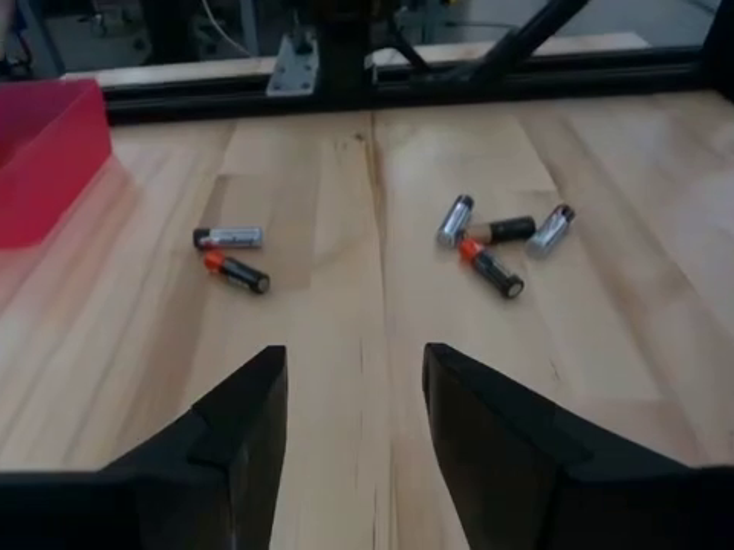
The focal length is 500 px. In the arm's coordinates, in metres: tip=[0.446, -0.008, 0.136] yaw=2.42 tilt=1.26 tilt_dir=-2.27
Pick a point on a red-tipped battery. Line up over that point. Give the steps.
Red-tipped battery: at (505, 281)
Where the gripper would land: below the picture
Gap right in the picture ≈ 0.097 m
Gap up in the picture ≈ 0.158 m
Picture right, in the arm's axes = (cos(yaw), sin(yaw)) = (cos(2.42), sin(2.42)) = (-0.751, 0.661)
Picture up, in the arm's axes = (-sin(yaw), cos(yaw)) = (-0.661, -0.751)
Move = gap right × picture right + gap up × picture up = 0.097 × (-0.751, 0.661) + 0.158 × (-0.661, -0.751) = (-0.177, -0.055) m
New position = tip + move = (0.446, -0.008) + (-0.177, -0.055) = (0.269, -0.063) m
Distance to move = √((-0.177)² + (-0.055)²) = 0.185 m
Lined up to begin with (within 0.02 m)? 0.185 ≥ 0.02, so no
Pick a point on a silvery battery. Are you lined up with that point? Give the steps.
Silvery battery: at (210, 237)
Where the gripper would land: below the picture
Gap right in the picture ≈ -0.092 m
Gap up in the picture ≈ 0.224 m
Picture right, in the arm's axes = (cos(yaw), sin(yaw)) = (cos(2.42), sin(2.42)) = (-0.751, 0.661)
Picture up, in the arm's axes = (-sin(yaw), cos(yaw)) = (-0.661, -0.751)
Move = gap right × picture right + gap up × picture up = -0.092 × (-0.751, 0.661) + 0.224 × (-0.661, -0.751) = (-0.079, -0.229) m
New position = tip + move = (0.446, -0.008) + (-0.079, -0.229) = (0.367, -0.237) m
Distance to move = √((-0.079)² + (-0.229)²) = 0.242 m
Lined up (within 0.02 m)? 0.242 ≥ 0.02, so no
